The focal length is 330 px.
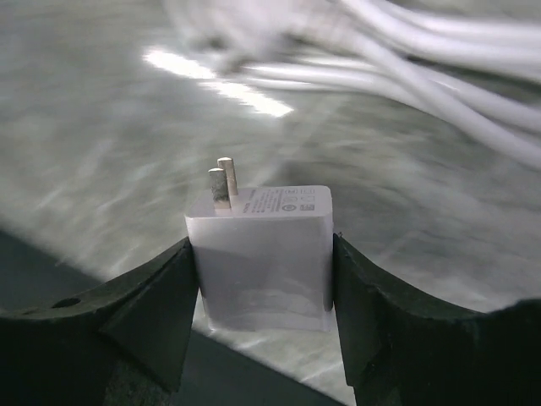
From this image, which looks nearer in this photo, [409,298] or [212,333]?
[409,298]

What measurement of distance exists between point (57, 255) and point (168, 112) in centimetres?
17.0

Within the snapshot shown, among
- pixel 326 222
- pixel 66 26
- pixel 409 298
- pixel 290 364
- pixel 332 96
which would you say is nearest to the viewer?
pixel 409 298

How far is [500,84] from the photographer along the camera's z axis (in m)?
0.129

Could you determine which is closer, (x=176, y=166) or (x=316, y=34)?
(x=316, y=34)

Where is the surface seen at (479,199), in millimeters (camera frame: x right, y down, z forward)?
(93, -1, 152)

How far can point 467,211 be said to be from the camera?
15.6 centimetres

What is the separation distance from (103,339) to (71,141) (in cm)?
18.5

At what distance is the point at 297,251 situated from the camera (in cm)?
12.0

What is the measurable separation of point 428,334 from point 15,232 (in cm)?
32.0

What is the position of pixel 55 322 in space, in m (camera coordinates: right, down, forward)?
(-0.034, 0.019, 0.051)

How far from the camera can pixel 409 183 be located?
159 mm

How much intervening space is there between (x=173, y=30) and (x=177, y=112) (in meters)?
0.040

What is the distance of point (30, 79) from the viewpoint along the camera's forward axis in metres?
0.198

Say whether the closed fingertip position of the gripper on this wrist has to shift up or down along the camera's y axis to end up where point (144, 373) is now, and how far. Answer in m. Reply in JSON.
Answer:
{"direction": "down", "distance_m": 0.025}

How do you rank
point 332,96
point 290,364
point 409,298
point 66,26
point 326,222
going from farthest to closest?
point 290,364
point 66,26
point 332,96
point 326,222
point 409,298

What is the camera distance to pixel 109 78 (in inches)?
7.15

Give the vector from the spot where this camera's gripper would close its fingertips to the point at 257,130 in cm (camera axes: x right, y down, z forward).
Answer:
(-0.5, -5.4, 2.0)

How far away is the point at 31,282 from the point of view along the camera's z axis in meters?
0.286

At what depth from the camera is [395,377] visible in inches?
2.55

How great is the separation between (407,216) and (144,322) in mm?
131

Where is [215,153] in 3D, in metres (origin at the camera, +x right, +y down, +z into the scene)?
(-0.033, -0.026, 0.182)

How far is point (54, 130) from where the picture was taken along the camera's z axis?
209 millimetres

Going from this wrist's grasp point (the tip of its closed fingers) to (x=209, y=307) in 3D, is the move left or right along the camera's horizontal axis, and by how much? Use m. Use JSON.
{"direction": "left", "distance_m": 0.022}

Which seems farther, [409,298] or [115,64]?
[115,64]

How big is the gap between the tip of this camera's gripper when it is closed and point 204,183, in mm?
64

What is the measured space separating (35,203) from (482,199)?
0.952 feet
